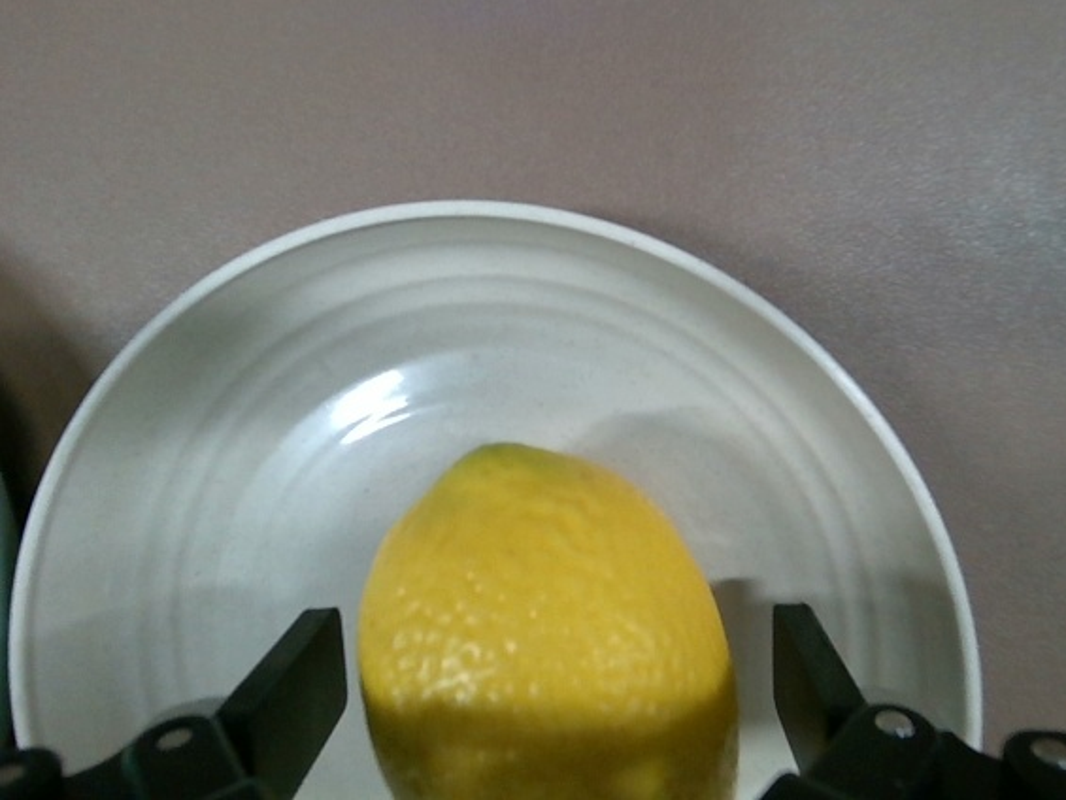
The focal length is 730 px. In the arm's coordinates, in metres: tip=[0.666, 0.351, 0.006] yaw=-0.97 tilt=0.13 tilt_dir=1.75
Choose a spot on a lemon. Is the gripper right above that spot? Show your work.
Lemon: pixel (542, 650)
Spot straight below the gripper: (560, 615)
Offset right in the image ≈ 0.008 m (measured parallel to the ground, though from here the point appears left of the landing spot)
Offset up in the image ≈ 0.021 m (measured parallel to the ground, though from here the point appears below the landing spot)
Image right, in the arm's axes = (cos(yaw), sin(yaw)) = (cos(-0.97), sin(-0.97)) = (0.565, -0.825)
Image up, in the arm's axes = (-sin(yaw), cos(yaw)) = (0.825, 0.565)
Move = offset right × image right + offset up × image up = 0.008 × (0.565, -0.825) + 0.021 × (0.825, 0.565) = (0.022, 0.005) m
Goal = tip + move = (0.666, 0.351) + (0.022, 0.005) = (0.688, 0.356) m
Distance to move = √(0.022² + 0.005²) = 0.023 m
Lined up (within 0.02 m)? 0.023 ≥ 0.02, so no
